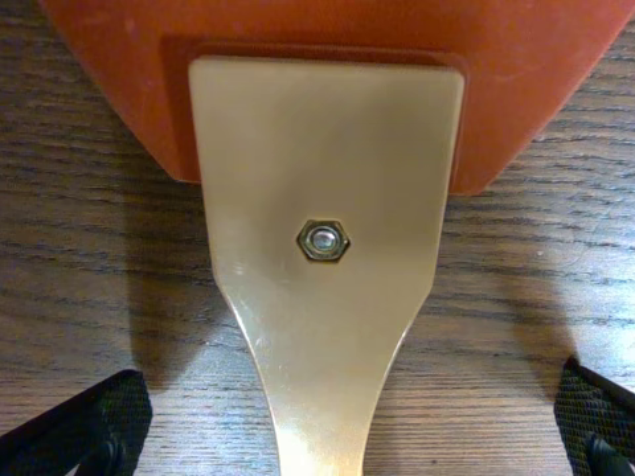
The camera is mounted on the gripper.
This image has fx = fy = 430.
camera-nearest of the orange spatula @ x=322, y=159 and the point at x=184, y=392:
the orange spatula @ x=322, y=159
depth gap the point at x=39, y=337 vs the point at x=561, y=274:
2 centimetres
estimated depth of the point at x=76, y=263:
9 centimetres
